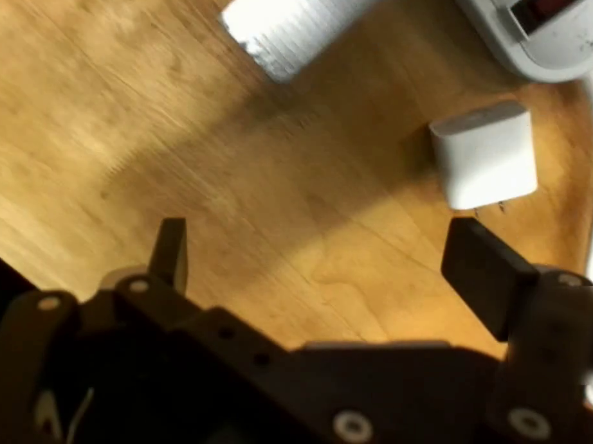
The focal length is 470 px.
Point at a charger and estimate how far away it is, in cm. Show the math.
Pixel: (483, 139)
Edges: (476, 109), (499, 202)
Size in the image = √((499 − 476)² + (202 − 109)²) = 96 px
Physical size ≈ 4.7 cm
Depth = focal length × physical size / size in the image = 470 × 4.7 / 96 = 23.0 cm
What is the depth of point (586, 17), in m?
0.19
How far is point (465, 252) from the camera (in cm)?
15.1
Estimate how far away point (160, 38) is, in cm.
23.8
